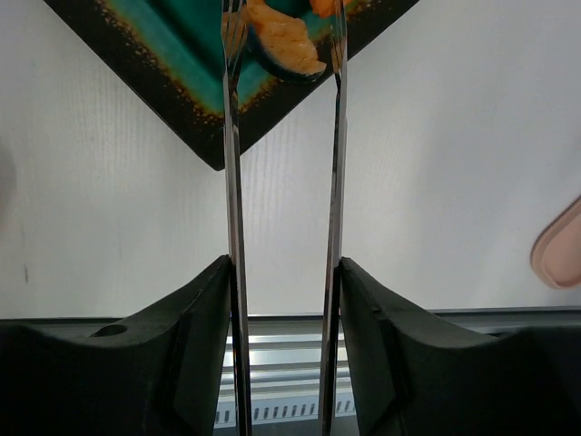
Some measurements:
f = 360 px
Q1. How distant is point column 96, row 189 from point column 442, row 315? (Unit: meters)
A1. Roughly 0.368 m

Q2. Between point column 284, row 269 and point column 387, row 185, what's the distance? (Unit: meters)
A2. Roughly 0.119 m

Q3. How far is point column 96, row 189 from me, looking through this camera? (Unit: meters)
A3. Roughly 0.261 m

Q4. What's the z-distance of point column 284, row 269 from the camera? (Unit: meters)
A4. Roughly 0.326 m

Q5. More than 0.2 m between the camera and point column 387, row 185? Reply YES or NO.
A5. YES

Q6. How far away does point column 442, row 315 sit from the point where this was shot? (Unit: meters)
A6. Roughly 0.399 m

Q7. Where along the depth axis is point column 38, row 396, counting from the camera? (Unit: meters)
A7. Roughly 0.038 m

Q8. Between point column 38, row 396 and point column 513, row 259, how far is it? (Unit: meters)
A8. Roughly 0.442 m

